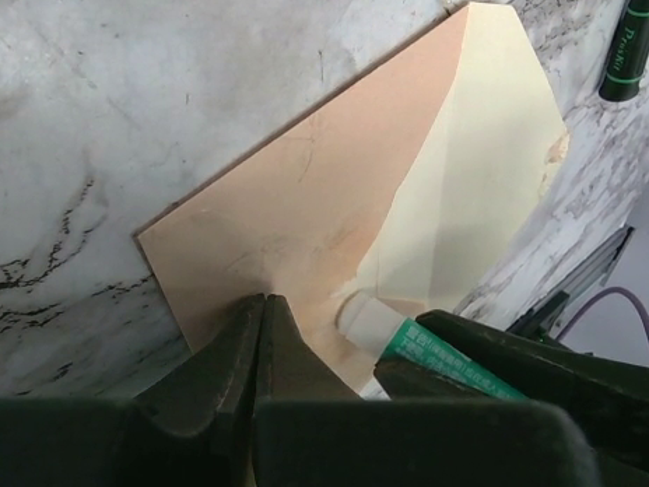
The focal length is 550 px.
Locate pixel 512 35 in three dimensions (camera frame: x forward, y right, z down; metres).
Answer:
(0.180, 0.061, -0.067)

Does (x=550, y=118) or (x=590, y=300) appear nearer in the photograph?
(x=550, y=118)

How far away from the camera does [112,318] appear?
11.3 centimetres

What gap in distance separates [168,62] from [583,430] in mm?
166

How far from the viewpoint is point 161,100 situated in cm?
9.5

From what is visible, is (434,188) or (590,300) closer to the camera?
(434,188)

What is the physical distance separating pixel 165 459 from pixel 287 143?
91mm

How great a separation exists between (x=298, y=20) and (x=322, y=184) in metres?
0.044

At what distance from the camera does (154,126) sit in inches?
3.81

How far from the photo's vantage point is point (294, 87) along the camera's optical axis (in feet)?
0.394

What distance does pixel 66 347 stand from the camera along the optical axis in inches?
4.21

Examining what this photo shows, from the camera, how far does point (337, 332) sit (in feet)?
0.642

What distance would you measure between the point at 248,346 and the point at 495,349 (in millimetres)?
106

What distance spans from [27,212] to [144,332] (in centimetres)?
4.5

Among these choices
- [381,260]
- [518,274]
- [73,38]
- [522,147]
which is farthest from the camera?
[518,274]

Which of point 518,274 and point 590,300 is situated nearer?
point 518,274

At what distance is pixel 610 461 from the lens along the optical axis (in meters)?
0.147

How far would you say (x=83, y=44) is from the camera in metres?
0.079

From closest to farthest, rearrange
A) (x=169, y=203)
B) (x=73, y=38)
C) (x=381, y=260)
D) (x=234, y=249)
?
(x=73, y=38)
(x=169, y=203)
(x=234, y=249)
(x=381, y=260)

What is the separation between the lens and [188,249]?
0.386 ft

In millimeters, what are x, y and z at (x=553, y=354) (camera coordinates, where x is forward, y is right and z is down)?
(176, 71, 35)

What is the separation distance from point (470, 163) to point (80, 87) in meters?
0.150

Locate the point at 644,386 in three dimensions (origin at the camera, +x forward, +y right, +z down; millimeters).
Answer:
(165, 93, 42)
